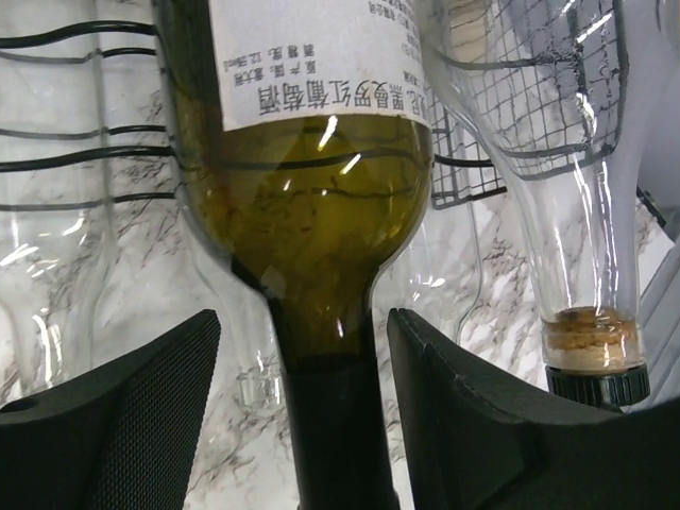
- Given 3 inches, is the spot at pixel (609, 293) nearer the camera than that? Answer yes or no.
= no
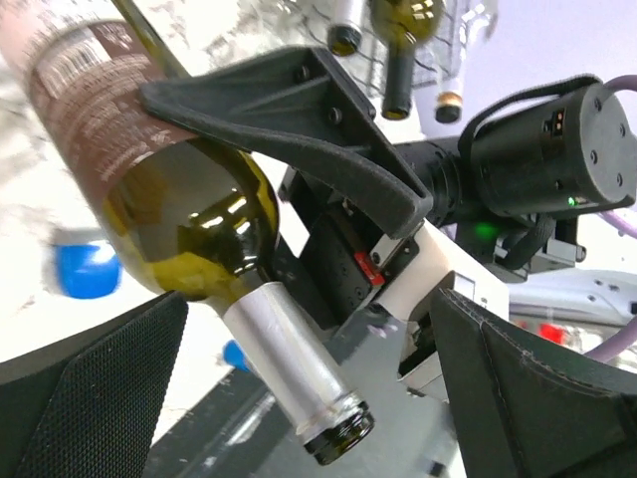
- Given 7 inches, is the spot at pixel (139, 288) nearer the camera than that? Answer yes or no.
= no
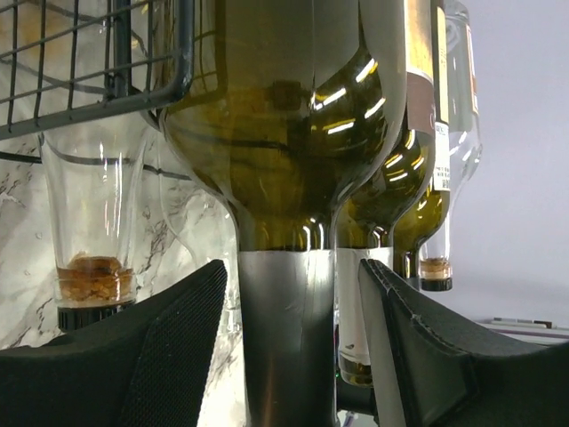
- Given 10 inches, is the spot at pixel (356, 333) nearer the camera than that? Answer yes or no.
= yes
